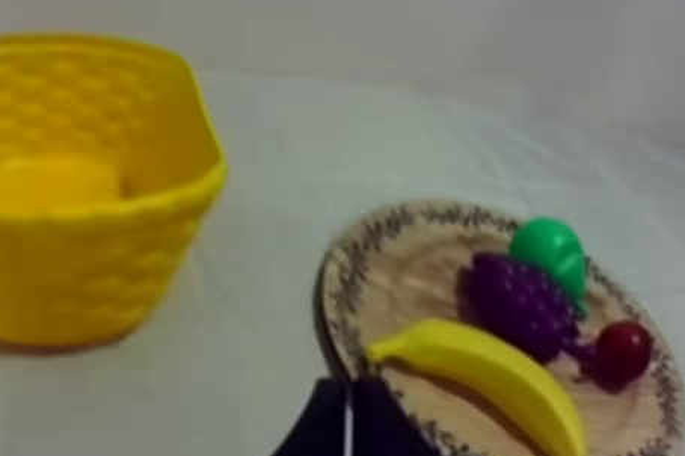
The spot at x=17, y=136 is 3 centimetres above the work surface.
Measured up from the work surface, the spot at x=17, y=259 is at 9 centimetres.
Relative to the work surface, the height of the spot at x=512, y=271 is 5 centimetres.
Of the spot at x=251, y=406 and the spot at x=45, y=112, the spot at x=45, y=112 is higher.
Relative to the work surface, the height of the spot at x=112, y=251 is 9 centimetres.
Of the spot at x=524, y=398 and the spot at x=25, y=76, the spot at x=25, y=76 is higher.
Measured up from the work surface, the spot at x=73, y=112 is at 4 centimetres.
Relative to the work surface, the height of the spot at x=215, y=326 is 0 centimetres.
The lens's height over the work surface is 28 centimetres.
